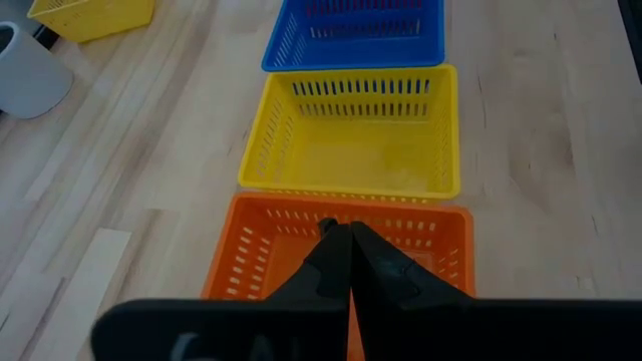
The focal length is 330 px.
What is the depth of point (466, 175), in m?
0.272
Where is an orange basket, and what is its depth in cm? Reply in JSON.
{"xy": [268, 240], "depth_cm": 25.9}
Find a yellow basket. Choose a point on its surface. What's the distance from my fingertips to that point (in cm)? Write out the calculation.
Where the fingertips would meet: at (353, 241), depth: about 11.0 cm
Yellow basket: at (355, 134), depth: about 30.6 cm
Ahead = object depth - fingertip depth = 30.6 - 11.0 = 19.6 cm
Right of the fingertips: about 2.0 cm
Down from the fingertips: about -6.6 cm
Distance = sqrt(ahead^2 + right^2 + down^2) = sqrt(19.6^2 + 2.0^2 + (-6.6)^2) = 20.8 cm
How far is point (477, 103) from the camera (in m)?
0.304
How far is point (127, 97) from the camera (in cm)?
40.7
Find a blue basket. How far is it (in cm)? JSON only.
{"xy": [333, 34], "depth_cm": 36.0}
